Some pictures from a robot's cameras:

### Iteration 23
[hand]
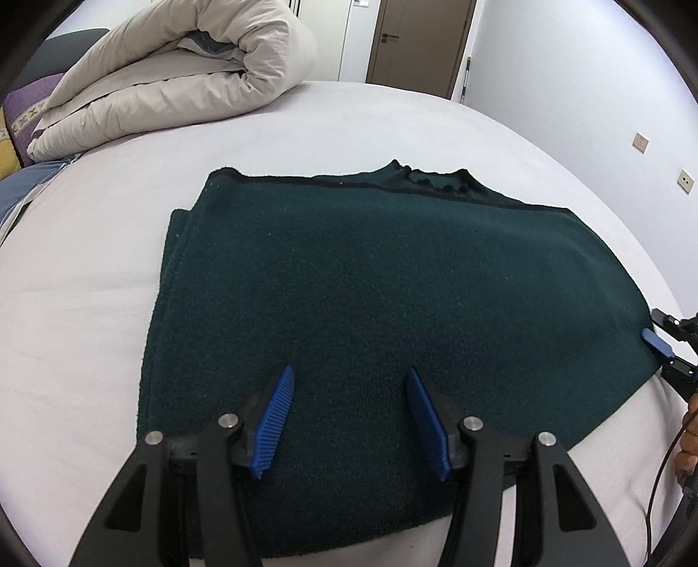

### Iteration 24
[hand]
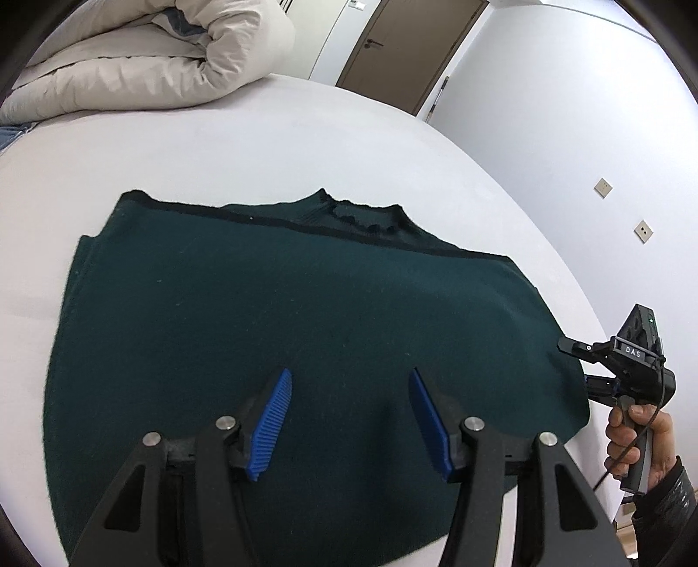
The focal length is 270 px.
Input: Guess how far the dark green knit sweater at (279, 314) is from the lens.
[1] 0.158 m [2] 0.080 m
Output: 1
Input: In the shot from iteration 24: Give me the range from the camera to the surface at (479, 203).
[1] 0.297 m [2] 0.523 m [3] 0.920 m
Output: 2
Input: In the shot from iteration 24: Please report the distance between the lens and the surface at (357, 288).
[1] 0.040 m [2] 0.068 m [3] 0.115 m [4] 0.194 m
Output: 4
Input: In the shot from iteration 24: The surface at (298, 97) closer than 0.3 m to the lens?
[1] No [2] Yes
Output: 1
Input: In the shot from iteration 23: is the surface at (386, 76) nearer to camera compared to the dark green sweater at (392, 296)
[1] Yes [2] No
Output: 2
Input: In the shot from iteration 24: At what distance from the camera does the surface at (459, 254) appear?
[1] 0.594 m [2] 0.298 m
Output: 2
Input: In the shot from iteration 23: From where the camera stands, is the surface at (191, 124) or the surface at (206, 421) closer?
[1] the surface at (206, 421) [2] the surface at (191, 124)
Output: 1
